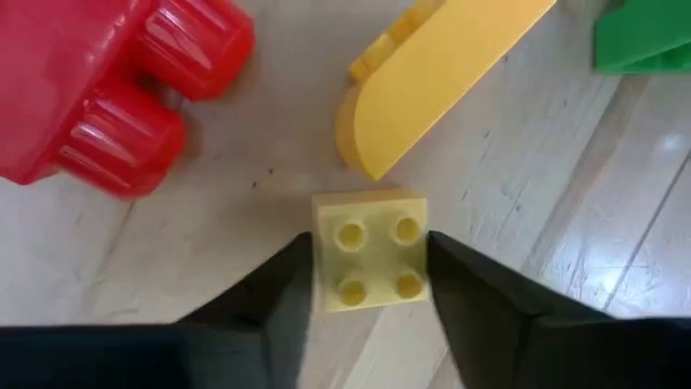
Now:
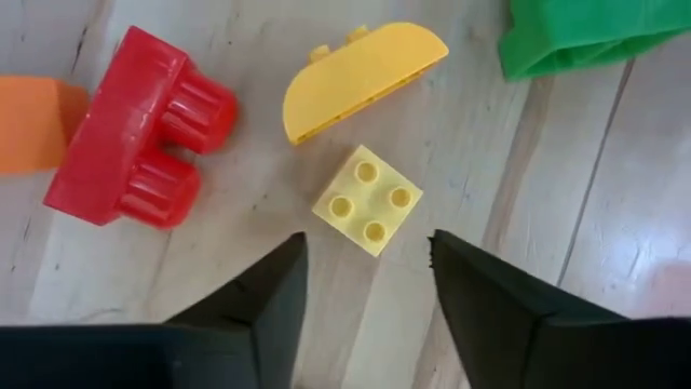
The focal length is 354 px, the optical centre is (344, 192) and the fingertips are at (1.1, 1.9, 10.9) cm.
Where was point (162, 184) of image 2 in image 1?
[127, 133]
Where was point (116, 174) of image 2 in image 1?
[54, 109]
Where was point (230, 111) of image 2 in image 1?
[244, 45]
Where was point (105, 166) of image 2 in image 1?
[34, 93]
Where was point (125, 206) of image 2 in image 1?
[66, 160]
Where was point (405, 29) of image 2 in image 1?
out of view
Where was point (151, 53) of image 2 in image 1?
out of view
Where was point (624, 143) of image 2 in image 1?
out of view
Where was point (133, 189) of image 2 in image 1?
[81, 136]
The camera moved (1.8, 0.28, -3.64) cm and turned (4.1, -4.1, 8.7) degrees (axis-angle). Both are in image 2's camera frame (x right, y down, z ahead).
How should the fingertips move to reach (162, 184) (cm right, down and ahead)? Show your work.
Match in image 1: (127, 133)
Lens distortion: small
With the camera's turn undone = (127, 133) rotated by (-4.1, 4.1, -8.7) degrees = (157, 190)
Parallax in y = 190 - 184 = 6 px, too small to triangulate
Depth ~ 12.0 cm
Right of the camera = (x - centre x) * depth / focal length = (162 - 344) * 12.0 / 354 = -6.2 cm
Down from the camera = (y - centre y) * depth / focal length = (184 - 192) * 12.0 / 354 = -0.3 cm
Offset = (right, down, depth) - fingertips = (-6.2, -0.3, 12.0) - (1.1, 1.9, 10.9) = (-7.3, -2.2, 1.1) cm
Would the fingertips close on that exact spot? no
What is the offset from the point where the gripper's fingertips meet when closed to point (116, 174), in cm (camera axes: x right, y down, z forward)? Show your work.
Match in image 1: (54, 109)
Lens distortion: small
With the camera's turn undone = (54, 109) rotated by (-4.1, 4.1, -8.7) degrees = (90, 179)
Parallax in x = 90 - 116 = -26 px
Pixels from centre = 90 - 344 = -254 px
Depth = (focal length * move right - pixels from centre * move ahead) / parallax = (354 * 1.8 - (-254) * (-3.64)) / (-26) = (637.2 - 924.56) / (-26) = -287.36 / (-26) = 11.1 cm
Right of the camera ~ -7.3 cm
Down from the camera ~ -0.6 cm
Offset = (right, down, depth) - fingertips = (-7.3, -0.6, 11.1) - (1.1, 1.9, 10.9) = (-8.4, -2.5, 0.2) cm
Would the fingertips close on that exact spot? no
